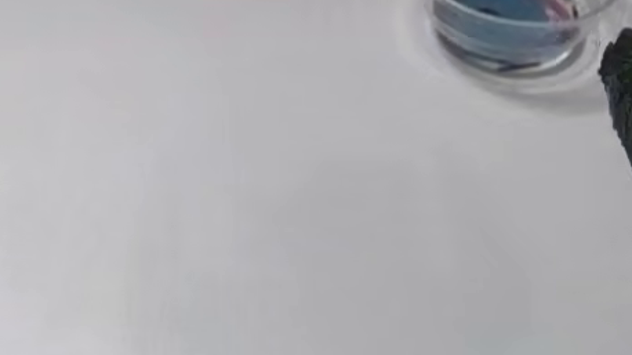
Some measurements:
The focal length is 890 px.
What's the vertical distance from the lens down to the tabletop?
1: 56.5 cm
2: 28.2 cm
2
